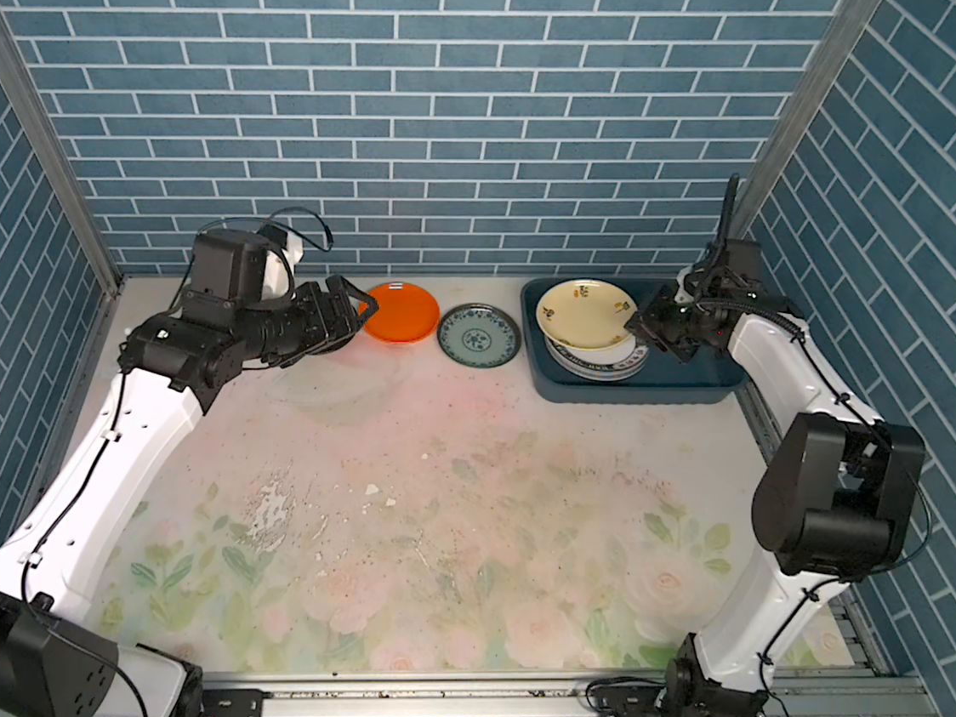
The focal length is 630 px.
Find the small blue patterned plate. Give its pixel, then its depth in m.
(473, 335), 1.153 m
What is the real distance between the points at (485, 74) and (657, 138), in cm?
32.3
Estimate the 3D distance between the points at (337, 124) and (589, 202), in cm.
47.8
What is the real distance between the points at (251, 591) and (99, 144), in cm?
76.6
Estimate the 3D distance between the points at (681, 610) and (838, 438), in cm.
45.1
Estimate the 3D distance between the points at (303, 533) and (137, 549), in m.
0.238
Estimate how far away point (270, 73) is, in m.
0.962
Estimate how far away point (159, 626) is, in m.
0.834
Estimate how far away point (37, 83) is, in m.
0.979
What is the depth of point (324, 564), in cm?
88.2
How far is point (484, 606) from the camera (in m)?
0.844
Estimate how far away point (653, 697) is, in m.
0.763
